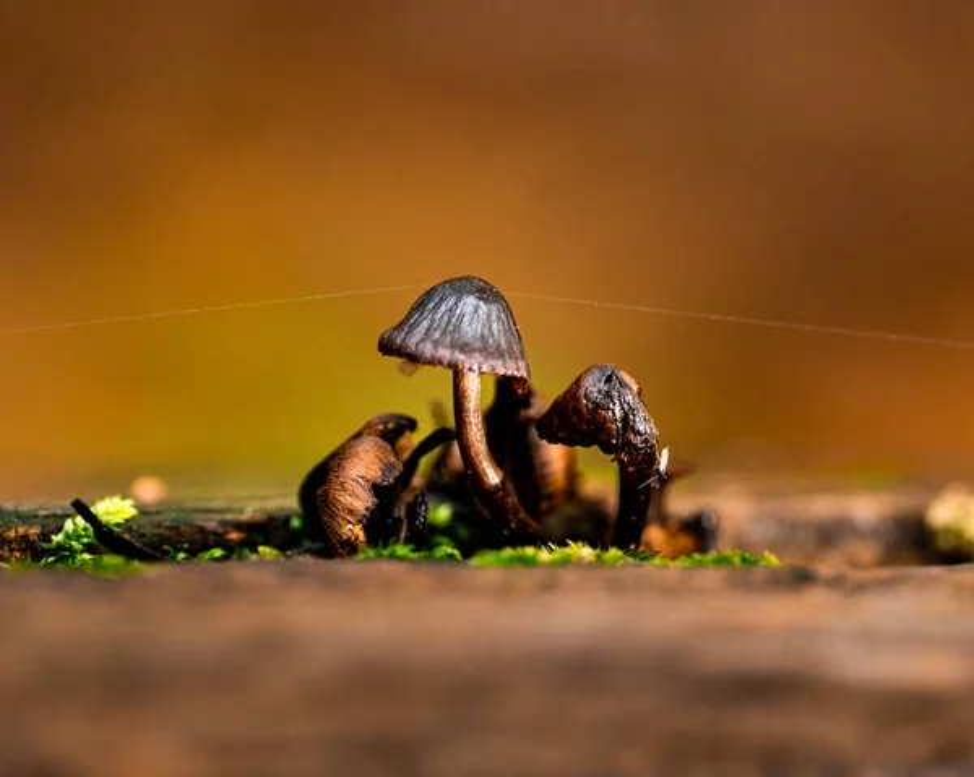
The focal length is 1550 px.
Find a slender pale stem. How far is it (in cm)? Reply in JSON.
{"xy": [482, 456], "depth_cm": 18.3}
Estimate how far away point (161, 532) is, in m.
0.184
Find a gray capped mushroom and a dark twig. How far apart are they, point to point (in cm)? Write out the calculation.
Gray capped mushroom: at (469, 354), depth ≈ 17.2 cm
Dark twig: at (114, 537), depth ≈ 16.9 cm
Difference in the image plane ≈ 4.3 cm
Depth difference = 17.2 - 16.9 = 0.3 cm
Total distance = √(difference in the image plane² + depth difference²) = √(4.3² + 0.3²) = 4.3 cm
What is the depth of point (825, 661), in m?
0.124
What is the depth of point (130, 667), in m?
0.120
